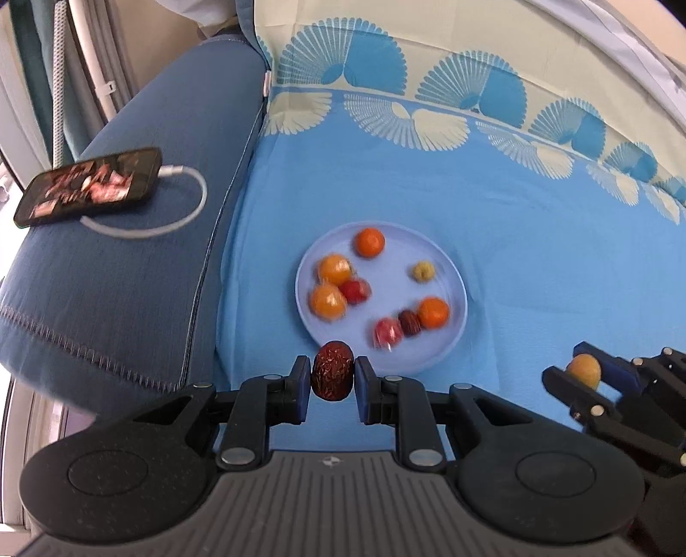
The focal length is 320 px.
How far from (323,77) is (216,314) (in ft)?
1.696

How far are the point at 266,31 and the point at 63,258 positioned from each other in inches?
22.09

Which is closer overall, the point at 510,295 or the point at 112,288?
the point at 112,288

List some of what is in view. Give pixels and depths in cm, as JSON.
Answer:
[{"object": "dark red date", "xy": [332, 375], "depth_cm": 13.2}, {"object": "pale blue plate", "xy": [450, 274], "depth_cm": 37.7}, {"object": "small yellow fruit", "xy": [423, 271], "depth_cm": 37.8}, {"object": "phone", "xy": [88, 187], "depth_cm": 21.5}, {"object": "blue cushion", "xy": [141, 265], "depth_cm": 22.9}]

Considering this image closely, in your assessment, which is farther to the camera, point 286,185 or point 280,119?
point 280,119

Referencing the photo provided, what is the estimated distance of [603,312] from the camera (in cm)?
38.0

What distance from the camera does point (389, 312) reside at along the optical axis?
0.361m

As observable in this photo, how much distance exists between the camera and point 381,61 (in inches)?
20.61

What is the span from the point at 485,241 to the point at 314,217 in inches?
10.08

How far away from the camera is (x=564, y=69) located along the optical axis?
460mm

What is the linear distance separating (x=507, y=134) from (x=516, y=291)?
44.4 cm

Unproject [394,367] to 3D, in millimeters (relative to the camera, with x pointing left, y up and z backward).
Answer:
(-63, -85, -322)

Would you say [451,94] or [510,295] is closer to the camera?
[510,295]

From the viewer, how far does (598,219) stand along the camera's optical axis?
49.6cm

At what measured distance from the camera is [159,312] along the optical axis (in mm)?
241

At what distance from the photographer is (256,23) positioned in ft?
1.507

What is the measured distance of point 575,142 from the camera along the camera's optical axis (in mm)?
596

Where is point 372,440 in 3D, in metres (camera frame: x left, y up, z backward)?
(-0.038, -0.153, -0.289)
